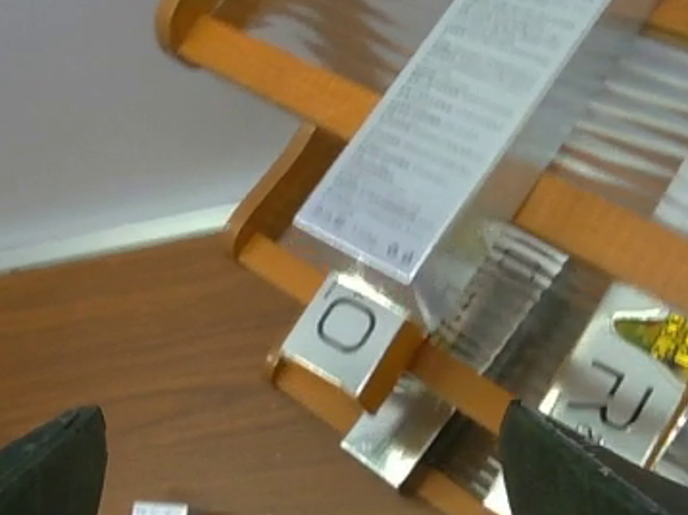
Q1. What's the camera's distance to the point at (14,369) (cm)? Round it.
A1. I'd say 65 centimetres.

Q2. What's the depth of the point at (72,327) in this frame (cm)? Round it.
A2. The point at (72,327) sits about 65 centimetres away.

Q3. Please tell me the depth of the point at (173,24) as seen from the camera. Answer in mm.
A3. 324 millimetres or so.

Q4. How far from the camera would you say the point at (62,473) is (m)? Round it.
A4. I'd estimate 0.12 metres.

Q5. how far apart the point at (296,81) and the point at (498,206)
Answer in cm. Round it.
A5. It's about 11 centimetres.

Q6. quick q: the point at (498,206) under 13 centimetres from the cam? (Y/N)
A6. N

